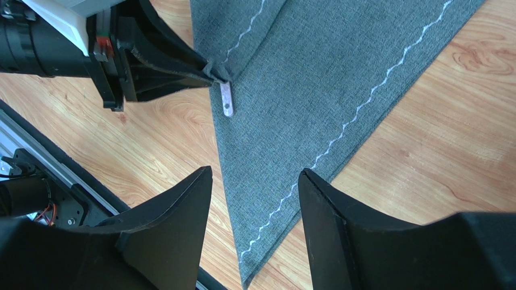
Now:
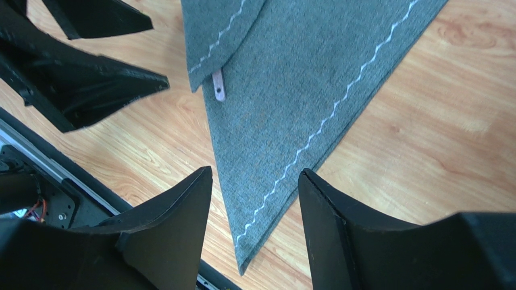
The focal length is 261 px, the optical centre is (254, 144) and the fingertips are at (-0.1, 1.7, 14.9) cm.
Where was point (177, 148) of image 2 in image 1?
[184, 161]
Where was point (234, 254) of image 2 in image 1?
[238, 268]
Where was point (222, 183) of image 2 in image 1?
[228, 198]
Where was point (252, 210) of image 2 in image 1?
[258, 227]
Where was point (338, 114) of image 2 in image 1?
[346, 135]
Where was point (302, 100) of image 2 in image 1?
[310, 120]
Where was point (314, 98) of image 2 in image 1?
[322, 118]
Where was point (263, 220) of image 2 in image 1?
[267, 237]
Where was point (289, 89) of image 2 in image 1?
[297, 107]
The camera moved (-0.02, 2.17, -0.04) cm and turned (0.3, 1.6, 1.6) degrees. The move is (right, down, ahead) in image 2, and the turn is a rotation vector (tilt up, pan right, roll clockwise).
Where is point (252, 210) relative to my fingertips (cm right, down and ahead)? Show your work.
Match in image 1: (258, 227)
Lens distortion: small
With the camera's turn undone = (258, 227) rotated by (-0.3, -1.6, -1.6) degrees = (253, 228)
Shift in y = 228 - 210 = 18 px
Pixels from centre = 228 - 144 = 84 px
Depth = (focal length * move down - pixels from centre * move ahead) / shift = (261 * 2.17 - 84 * (-0.04)) / 18 = (566.37 - (-3.36)) / 18 = 569.73 / 18 = 31.7 cm
Right of the camera = (x - centre x) * depth / focal length = (252 - 254) * 31.7 / 261 = -0.2 cm
Down from the camera = (y - centre y) * depth / focal length = (210 - 144) * 31.7 / 261 = 8.0 cm
From the fingertips = (right, down, depth) - fingertips = (-0.2, 8.0, 31.7) - (-0.1, 1.7, 14.9) = (-0.1, 6.3, 16.8) cm
If I closed now, would that point be between the fingertips? no
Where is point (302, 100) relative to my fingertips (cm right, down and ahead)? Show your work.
Match in image 1: (310, 120)
Lens distortion: small
With the camera's turn undone = (310, 120) rotated by (-0.3, -1.6, -1.6) degrees = (302, 120)
Shift in y = 120 - 100 = 20 px
Pixels from centre = 120 - 144 = -24 px
Depth = (focal length * move down - pixels from centre * move ahead) / shift = (261 * 2.17 - (-24) * (-0.04)) / 20 = (566.37 - 0.96) / 20 = 565.41 / 20 = 28.3 cm
Right of the camera = (x - centre x) * depth / focal length = (302 - 254) * 28.3 / 261 = 5.2 cm
Down from the camera = (y - centre y) * depth / focal length = (100 - 144) * 28.3 / 261 = -4.8 cm
From the fingertips = (right, down, depth) - fingertips = (5.2, -4.8, 28.3) - (-0.1, 1.7, 14.9) = (5.3, -6.5, 13.4) cm
If I closed now, would that point be between the fingertips? no
